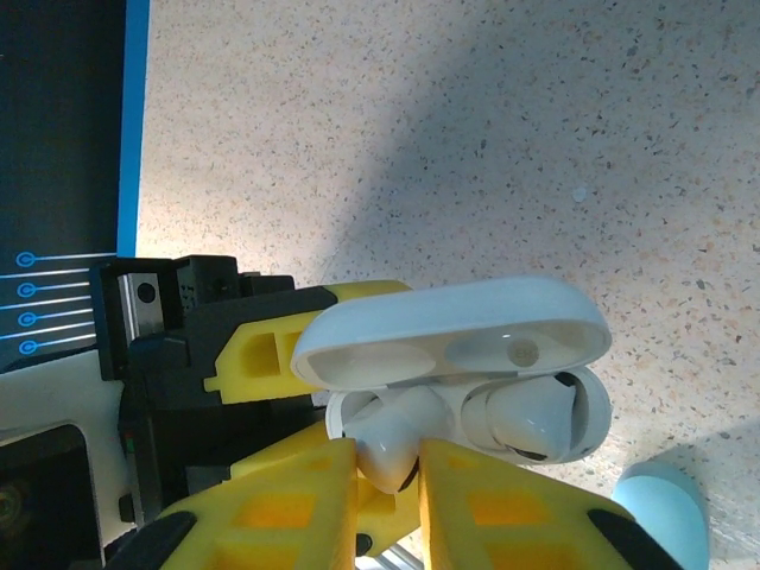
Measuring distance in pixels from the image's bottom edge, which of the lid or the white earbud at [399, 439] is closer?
the white earbud

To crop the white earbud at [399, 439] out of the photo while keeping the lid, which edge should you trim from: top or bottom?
bottom

